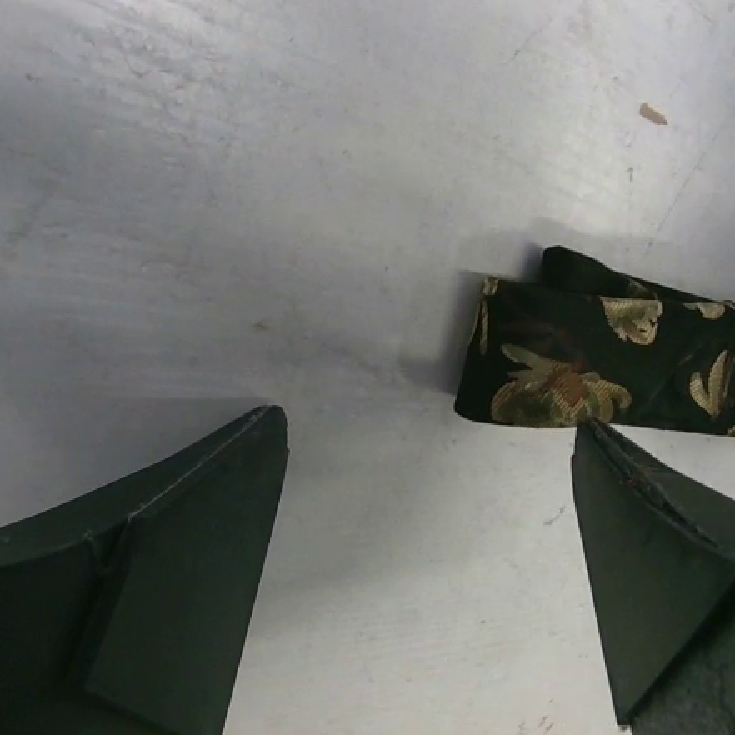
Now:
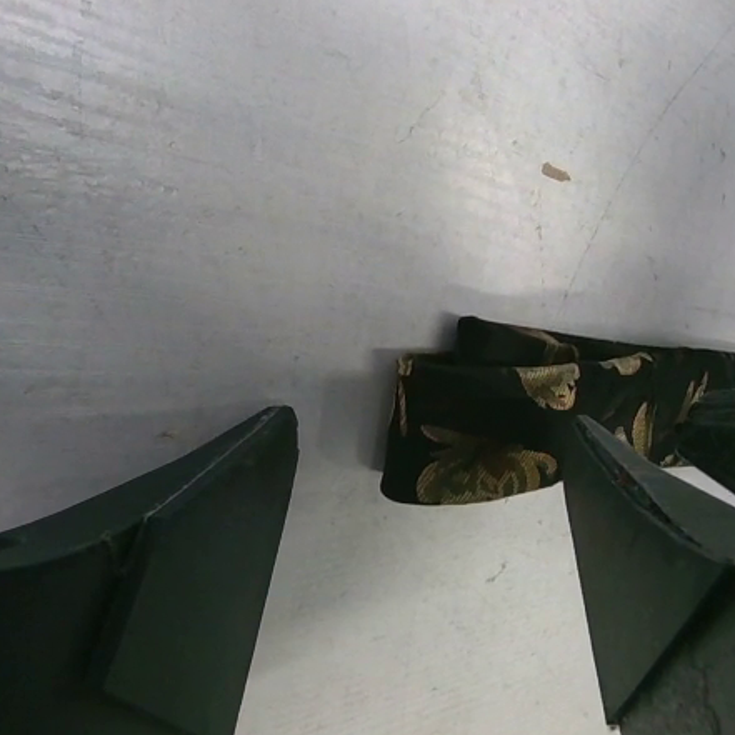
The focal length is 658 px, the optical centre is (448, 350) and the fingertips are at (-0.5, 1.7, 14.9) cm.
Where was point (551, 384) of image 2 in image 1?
[633, 317]
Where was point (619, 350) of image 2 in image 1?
[701, 300]
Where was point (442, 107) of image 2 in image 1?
[548, 33]
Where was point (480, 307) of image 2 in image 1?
[566, 242]
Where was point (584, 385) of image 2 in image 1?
[665, 323]
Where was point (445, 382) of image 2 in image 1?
[529, 305]
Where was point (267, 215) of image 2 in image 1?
[372, 122]
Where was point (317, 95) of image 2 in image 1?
[431, 7]
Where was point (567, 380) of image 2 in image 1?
[649, 316]
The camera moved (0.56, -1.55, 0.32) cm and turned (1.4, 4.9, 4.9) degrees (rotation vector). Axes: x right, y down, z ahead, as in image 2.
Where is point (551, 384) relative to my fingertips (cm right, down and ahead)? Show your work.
Same point in image 1: (633, 317)
Lens distortion: small
With the camera's turn undone = (633, 317) rotated by (-1.4, -4.9, -4.9) degrees = (571, 321)
Disparity in y = 321 − 384 = -63 px
Pixels from centre = 321 − 350 = -29 px
Depth = (focal length × move down − pixels from centre × move ahead) / disparity = (658 × (-1.55) − (-29) × 0.32) / (-63) = (-1019.9 − (-9.28)) / (-63) = -1010.62 / (-63) = 16.0 cm
Right of the camera = (x − centre x) × depth / focal length = (551 − 448) × 16.0 / 658 = 2.5 cm
Down from the camera = (y − centre y) × depth / focal length = (384 − 350) × 16.0 / 658 = 0.8 cm
Offset = (right, down, depth) − fingertips = (2.5, 0.8, 16.0) − (-0.5, 1.7, 14.9) = (3.0, -0.9, 1.1) cm
Would the fingertips close on that exact spot? maybe
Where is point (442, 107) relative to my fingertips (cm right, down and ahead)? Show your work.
Same point in image 1: (548, 33)
Lens distortion: small
With the camera's turn undone = (548, 33) rotated by (-1.4, -4.9, -4.9) degrees = (464, 50)
Disparity in y = 50 − 107 = -57 px
Pixels from centre = 50 − 350 = -300 px
Depth = (focal length × move down − pixels from centre × move ahead) / disparity = (658 × (-1.55) − (-300) × 0.32) / (-57) = (-1019.9 − (-96)) / (-57) = -923.9 / (-57) = 16.2 cm
Right of the camera = (x − centre x) × depth / focal length = (442 − 448) × 16.2 / 658 = -0.1 cm
Down from the camera = (y − centre y) × depth / focal length = (107 − 350) × 16.2 / 658 = -6.0 cm
Offset = (right, down, depth) − fingertips = (-0.1, -6.0, 16.2) − (-0.5, 1.7, 14.9) = (0.4, -7.7, 1.3) cm
Would the fingertips close on that exact spot? no
